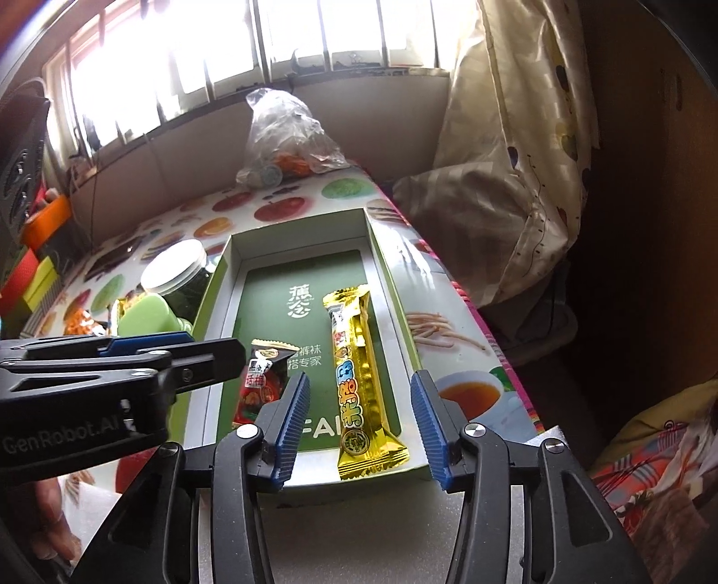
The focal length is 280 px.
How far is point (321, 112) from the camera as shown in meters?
0.521

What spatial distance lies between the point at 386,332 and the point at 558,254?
0.435 m

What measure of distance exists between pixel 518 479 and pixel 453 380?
4.09 inches

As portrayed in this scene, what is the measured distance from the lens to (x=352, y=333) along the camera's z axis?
0.171m

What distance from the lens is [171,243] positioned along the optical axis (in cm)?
38.8

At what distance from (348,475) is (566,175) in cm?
57.1

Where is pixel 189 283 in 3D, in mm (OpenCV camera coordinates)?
(-143, -19, 204)

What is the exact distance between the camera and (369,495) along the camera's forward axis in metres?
0.118

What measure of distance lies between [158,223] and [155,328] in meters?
0.508

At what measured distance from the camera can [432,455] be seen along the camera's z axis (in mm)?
78

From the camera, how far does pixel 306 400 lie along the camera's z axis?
0.111 metres

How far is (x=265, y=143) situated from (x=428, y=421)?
523 mm

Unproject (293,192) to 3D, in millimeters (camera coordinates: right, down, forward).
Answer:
(-112, -196, 445)

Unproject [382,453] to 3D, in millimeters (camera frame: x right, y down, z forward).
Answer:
(12, 73, 124)

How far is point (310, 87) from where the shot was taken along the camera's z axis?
47.8cm

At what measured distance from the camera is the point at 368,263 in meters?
0.256

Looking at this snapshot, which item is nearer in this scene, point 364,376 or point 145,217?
point 364,376

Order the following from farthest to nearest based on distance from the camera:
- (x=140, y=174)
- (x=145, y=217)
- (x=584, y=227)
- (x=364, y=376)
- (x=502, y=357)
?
(x=145, y=217), (x=140, y=174), (x=584, y=227), (x=502, y=357), (x=364, y=376)

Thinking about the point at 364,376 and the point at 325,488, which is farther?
the point at 364,376

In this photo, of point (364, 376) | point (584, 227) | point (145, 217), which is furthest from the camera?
point (145, 217)

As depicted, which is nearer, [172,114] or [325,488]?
[325,488]

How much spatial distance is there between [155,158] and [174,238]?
0.317 metres

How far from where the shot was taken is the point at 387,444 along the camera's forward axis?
0.415 ft
